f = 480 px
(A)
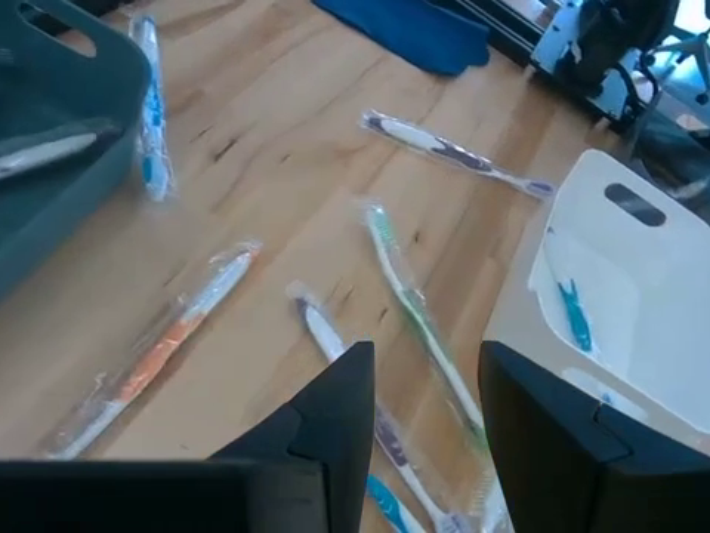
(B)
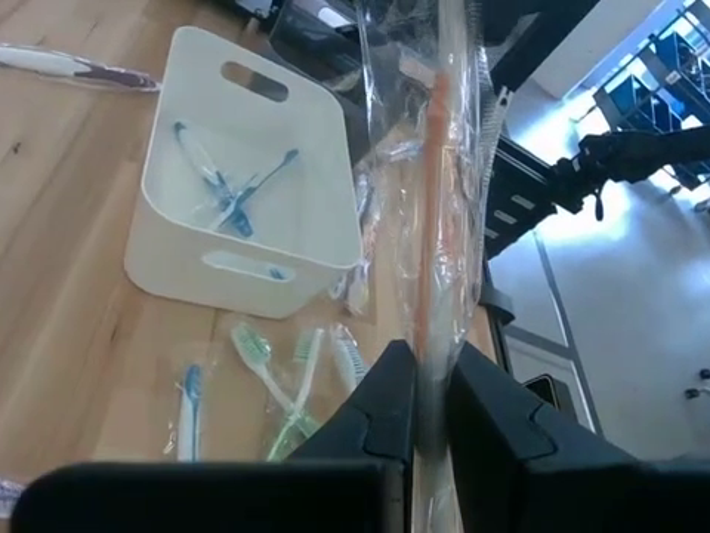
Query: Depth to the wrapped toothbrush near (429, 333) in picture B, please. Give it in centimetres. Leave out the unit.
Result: 9.7
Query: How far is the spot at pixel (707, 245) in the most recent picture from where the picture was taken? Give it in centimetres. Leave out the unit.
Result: 420.6
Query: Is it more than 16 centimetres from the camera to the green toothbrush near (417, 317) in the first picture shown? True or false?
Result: True
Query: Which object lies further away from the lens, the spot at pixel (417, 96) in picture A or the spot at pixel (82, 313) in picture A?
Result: spot at pixel (417, 96) in picture A
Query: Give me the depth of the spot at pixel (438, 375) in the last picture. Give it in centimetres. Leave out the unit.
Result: 9.3
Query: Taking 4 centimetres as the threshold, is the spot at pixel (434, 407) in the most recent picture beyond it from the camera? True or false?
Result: True
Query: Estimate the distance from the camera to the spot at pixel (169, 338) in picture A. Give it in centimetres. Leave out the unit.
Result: 27.5
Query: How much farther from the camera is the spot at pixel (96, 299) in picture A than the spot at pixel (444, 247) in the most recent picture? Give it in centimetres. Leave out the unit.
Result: 17.8
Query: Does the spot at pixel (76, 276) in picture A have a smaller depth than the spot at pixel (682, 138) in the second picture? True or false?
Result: True
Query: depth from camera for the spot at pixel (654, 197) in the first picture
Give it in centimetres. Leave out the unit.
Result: 37.0
